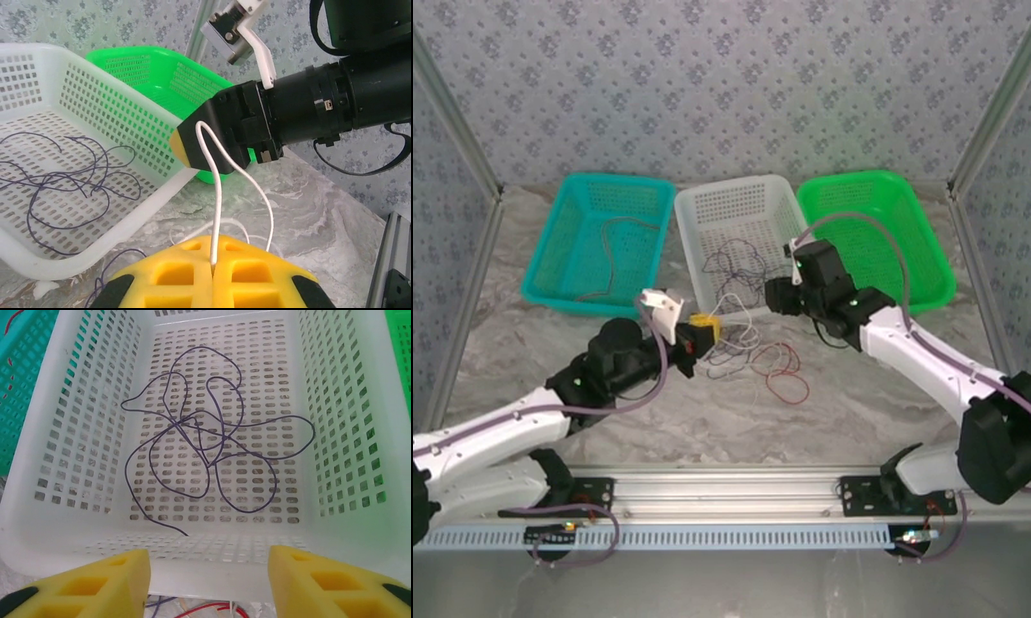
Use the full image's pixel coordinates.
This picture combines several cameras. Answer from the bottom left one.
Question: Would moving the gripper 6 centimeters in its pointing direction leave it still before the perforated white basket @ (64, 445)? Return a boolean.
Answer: True

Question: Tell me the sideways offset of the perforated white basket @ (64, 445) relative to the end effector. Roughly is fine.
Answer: Left 12 centimeters.

